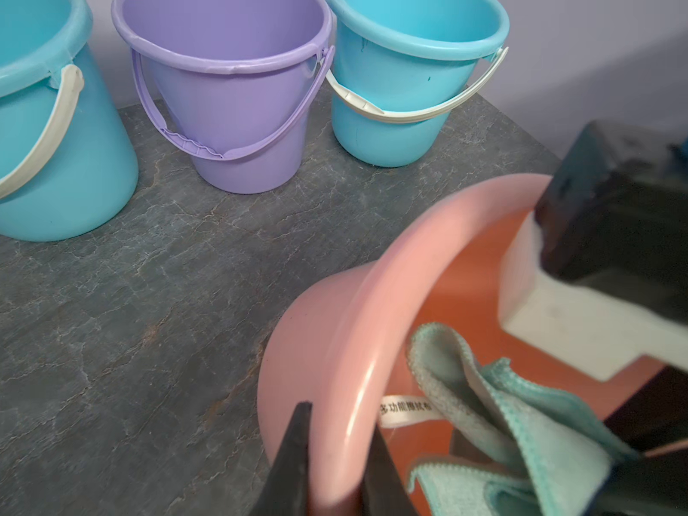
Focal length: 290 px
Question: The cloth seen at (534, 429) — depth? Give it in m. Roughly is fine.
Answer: 0.09m

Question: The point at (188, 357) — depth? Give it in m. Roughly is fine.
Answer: 0.28m

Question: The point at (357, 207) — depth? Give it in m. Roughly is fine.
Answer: 0.41m

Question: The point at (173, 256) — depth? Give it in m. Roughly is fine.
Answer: 0.33m

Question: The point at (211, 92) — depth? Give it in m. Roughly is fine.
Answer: 0.25m

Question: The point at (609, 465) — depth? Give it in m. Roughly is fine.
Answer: 0.09m

